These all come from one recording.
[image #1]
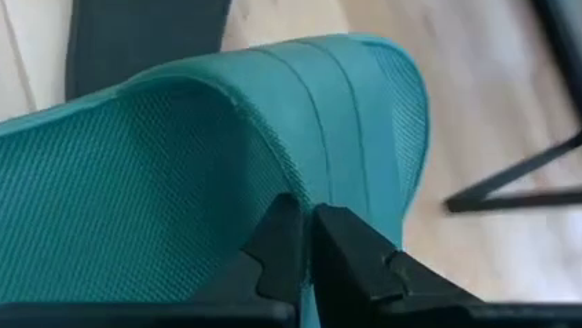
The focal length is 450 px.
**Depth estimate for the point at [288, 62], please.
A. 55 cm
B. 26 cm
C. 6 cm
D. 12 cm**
D

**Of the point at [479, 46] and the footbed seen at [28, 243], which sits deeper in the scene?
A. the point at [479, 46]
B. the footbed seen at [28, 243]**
A

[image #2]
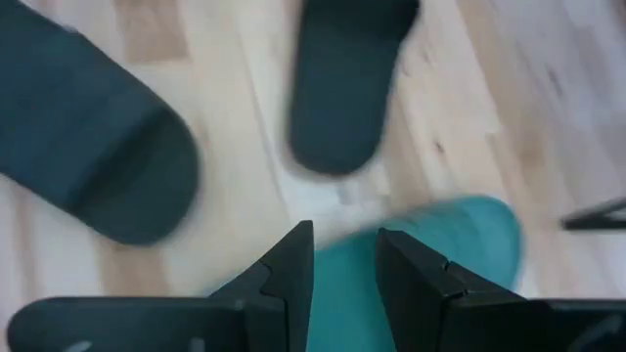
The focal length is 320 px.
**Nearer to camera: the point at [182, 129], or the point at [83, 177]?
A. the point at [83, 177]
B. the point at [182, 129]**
A

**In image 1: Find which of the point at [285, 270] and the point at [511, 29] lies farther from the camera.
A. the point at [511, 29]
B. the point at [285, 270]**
A

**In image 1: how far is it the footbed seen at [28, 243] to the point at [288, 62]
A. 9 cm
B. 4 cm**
A

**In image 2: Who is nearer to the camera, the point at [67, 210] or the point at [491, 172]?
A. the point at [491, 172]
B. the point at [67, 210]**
B

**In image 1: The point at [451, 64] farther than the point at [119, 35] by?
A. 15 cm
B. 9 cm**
A

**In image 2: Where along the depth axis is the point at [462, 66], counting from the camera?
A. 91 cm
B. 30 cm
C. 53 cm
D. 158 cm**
B

